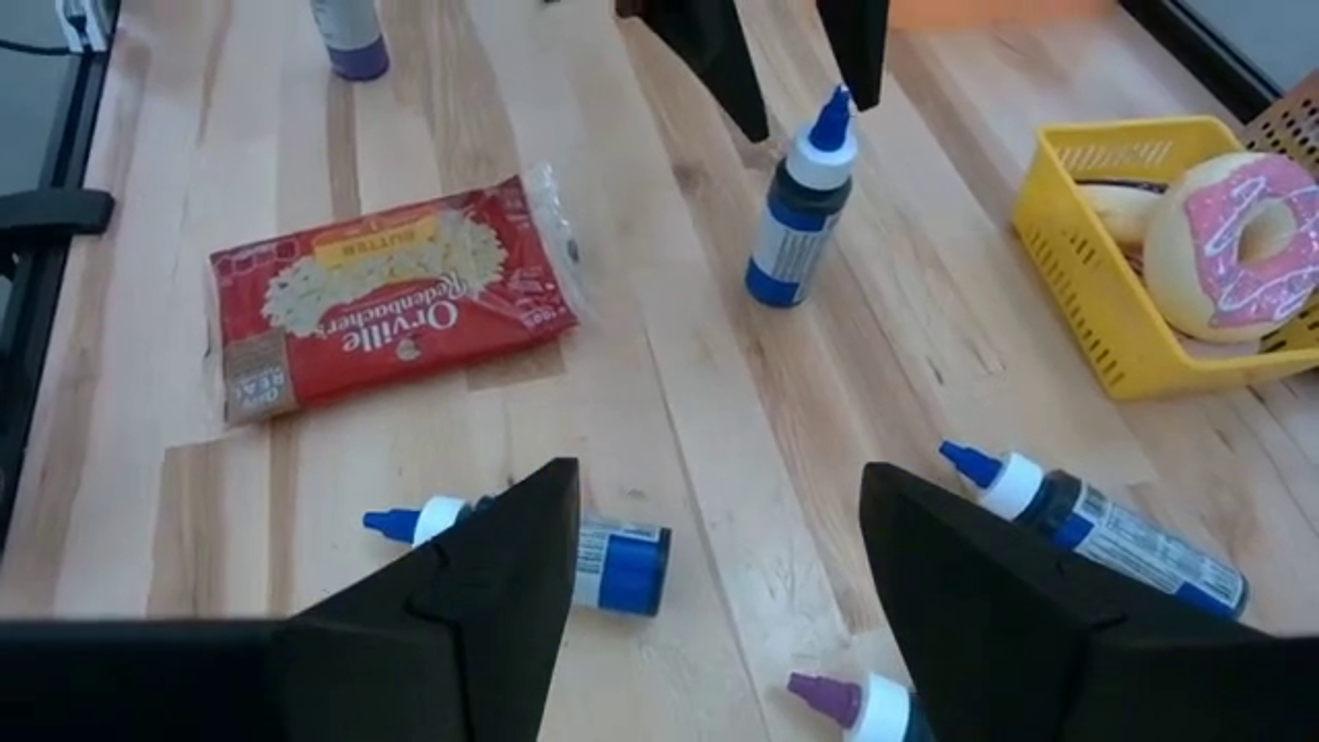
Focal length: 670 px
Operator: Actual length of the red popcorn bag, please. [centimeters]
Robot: 17.3 centimeters
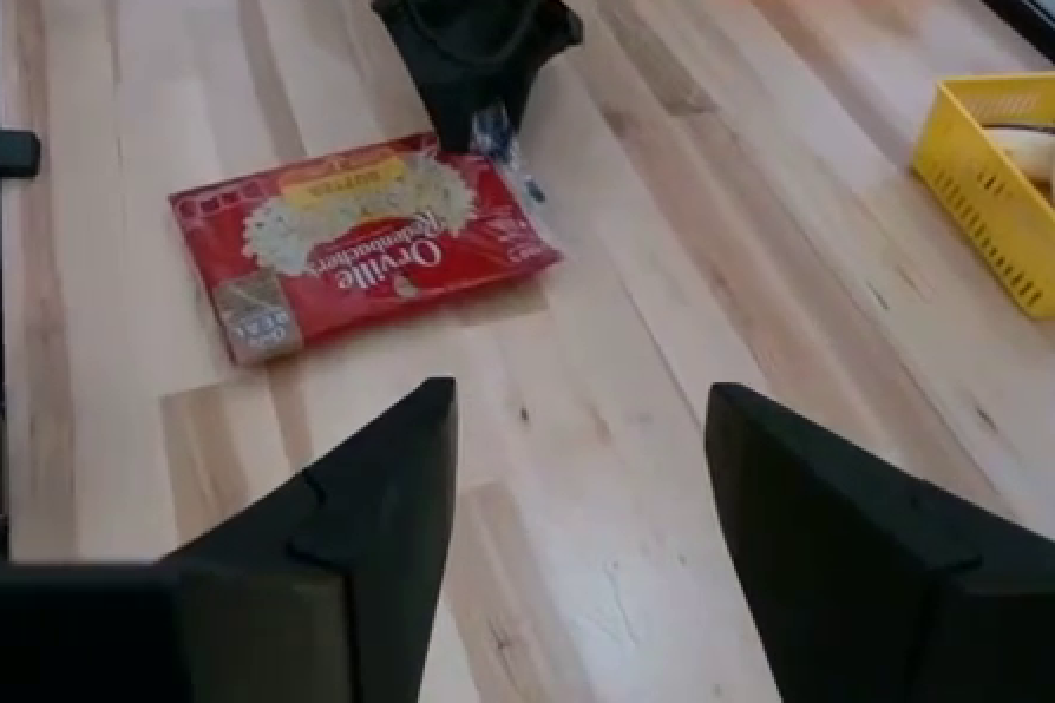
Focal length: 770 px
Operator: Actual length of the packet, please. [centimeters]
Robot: 15.3 centimeters
